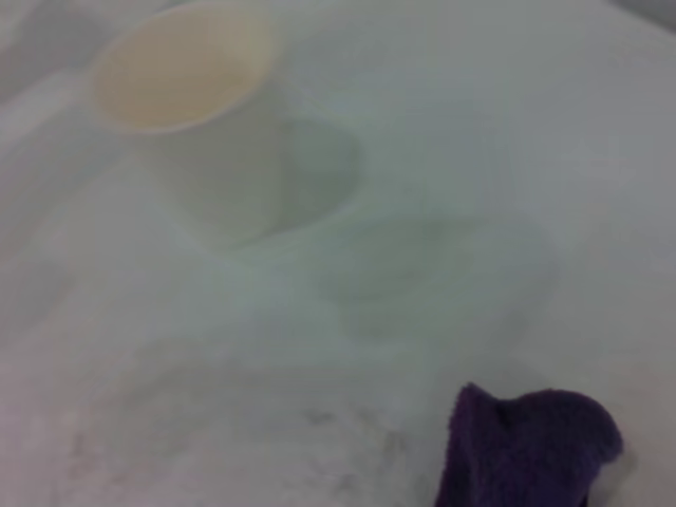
Input: What distance separates the surface at (311, 360) from the camera?
Output: Close to 26.1 cm.
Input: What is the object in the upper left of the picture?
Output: A cream paper cup
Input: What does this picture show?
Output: A blurry view of a pale cup standing on a whitish, smudged surface, with a dark purple fuzzy object at the bottom right.
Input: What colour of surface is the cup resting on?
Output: A pale, whitish-grey one
Input: Which is closer: the surface at (314, 365), the surface at (616, 482)?
Output: It looks like the surface at (616, 482) is nearer.
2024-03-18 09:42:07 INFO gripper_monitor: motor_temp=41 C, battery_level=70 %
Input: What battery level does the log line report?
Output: The log line reports a battery level of 70 %.
Input: Give me the range from the camera to the surface at (170, 471).
Output: Close to 24.2 cm.
Input: From this vantage point, how far off is the table at (528, 148)?
Output: It's 31.2 cm away.
